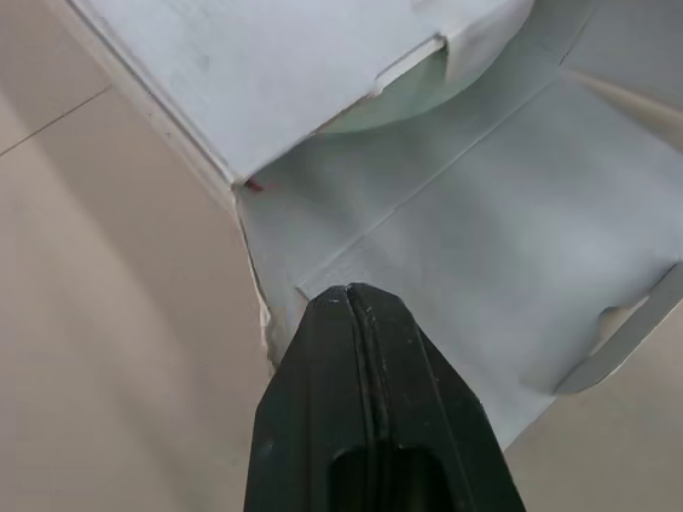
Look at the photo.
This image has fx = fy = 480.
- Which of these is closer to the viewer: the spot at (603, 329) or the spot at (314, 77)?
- the spot at (314, 77)
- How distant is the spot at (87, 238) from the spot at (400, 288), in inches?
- ~4.7 inches
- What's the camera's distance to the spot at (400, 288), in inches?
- ~6.7 inches
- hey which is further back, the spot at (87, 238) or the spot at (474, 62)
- the spot at (87, 238)
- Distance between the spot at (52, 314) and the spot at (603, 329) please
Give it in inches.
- ~7.6 inches
